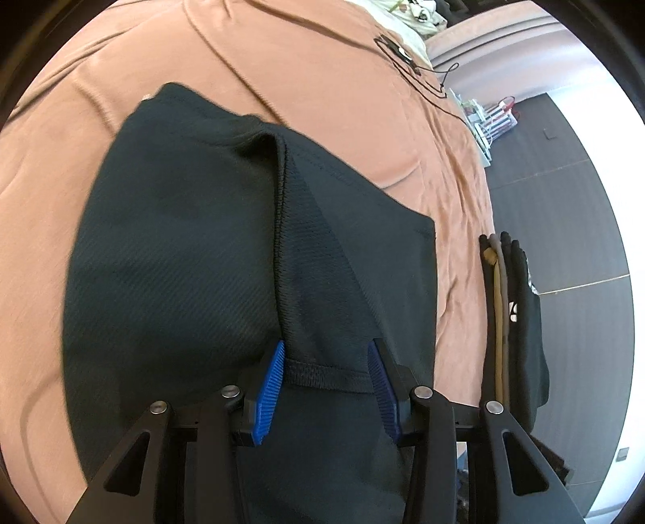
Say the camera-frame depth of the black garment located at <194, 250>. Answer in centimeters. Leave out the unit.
9.5

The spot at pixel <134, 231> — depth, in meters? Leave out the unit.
0.079

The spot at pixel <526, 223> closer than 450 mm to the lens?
No

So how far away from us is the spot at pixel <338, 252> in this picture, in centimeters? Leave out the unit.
13.8

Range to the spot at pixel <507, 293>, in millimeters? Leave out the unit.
325

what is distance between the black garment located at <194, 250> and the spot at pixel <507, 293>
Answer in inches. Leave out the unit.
16.7

